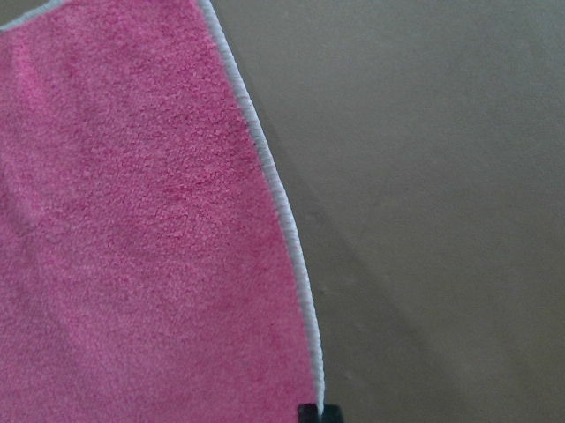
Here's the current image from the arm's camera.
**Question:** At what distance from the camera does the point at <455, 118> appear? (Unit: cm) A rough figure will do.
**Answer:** Approximately 19 centimeters

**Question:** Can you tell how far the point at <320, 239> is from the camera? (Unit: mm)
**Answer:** Approximately 193 millimeters

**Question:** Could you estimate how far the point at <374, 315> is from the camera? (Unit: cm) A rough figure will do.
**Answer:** Approximately 19 centimeters

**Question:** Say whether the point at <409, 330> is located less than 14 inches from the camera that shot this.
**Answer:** Yes

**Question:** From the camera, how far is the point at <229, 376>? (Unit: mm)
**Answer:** Approximately 194 millimeters

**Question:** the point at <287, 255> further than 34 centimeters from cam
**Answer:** No

